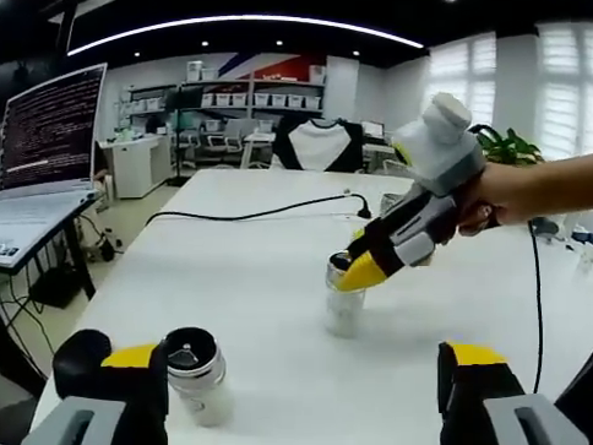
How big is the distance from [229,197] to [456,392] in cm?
73.5

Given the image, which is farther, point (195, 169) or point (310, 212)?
point (195, 169)

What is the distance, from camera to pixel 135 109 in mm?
4358

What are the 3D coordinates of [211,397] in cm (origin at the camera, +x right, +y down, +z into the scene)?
(-6.2, 12.4, 14.6)

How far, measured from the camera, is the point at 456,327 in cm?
28.3

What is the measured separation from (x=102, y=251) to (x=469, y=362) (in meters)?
2.159

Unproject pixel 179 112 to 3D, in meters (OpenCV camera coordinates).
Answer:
(-1.667, -1.578, 3.166)

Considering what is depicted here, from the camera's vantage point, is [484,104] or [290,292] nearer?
[290,292]

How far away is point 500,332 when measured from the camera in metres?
0.262

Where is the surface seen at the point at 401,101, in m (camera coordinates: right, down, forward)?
(2.019, -2.397, 4.352)

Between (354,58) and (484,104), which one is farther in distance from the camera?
(354,58)

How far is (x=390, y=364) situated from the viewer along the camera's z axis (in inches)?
9.32

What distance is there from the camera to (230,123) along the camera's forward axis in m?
4.307

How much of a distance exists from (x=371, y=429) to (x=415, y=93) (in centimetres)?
493.1

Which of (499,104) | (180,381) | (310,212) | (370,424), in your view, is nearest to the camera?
(180,381)

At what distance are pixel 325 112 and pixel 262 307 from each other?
200.65 inches

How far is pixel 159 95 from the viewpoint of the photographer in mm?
4419

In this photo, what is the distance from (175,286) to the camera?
341mm

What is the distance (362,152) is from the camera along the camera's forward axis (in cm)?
124.4

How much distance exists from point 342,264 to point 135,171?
3401 millimetres

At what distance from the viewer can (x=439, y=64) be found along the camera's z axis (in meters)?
3.072

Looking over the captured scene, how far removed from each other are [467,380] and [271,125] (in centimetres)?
473.3

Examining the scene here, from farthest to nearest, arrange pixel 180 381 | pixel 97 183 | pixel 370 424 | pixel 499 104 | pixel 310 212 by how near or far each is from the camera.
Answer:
pixel 499 104
pixel 97 183
pixel 310 212
pixel 370 424
pixel 180 381
